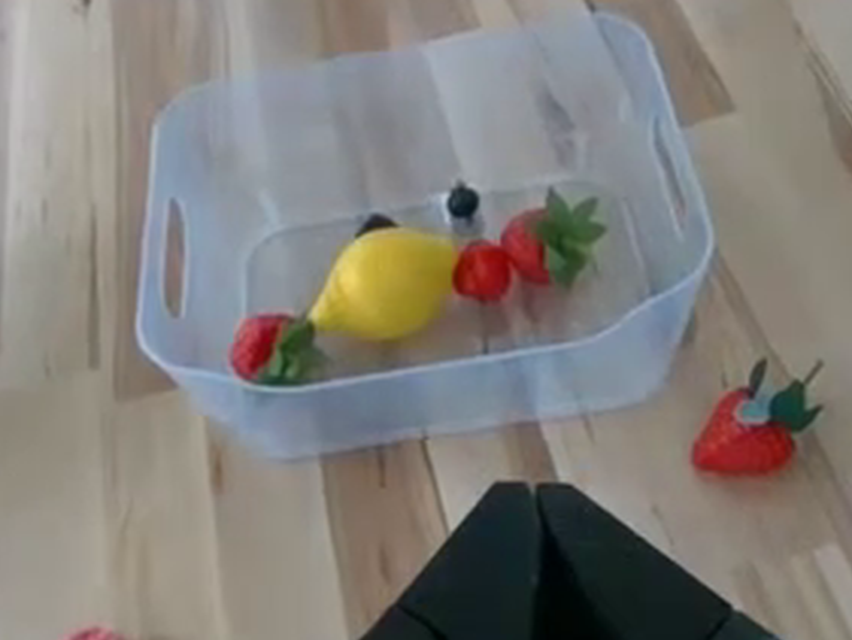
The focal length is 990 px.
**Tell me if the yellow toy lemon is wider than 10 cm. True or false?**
False.

